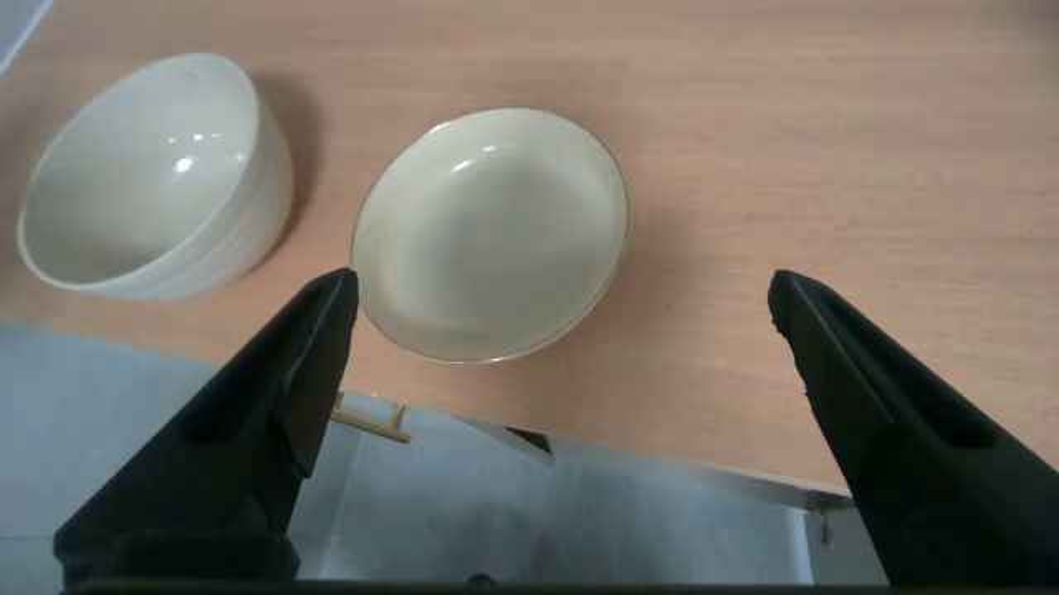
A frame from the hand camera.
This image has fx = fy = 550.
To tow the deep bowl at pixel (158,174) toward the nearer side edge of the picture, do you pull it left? yes
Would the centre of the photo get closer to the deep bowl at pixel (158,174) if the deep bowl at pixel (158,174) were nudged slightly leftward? no
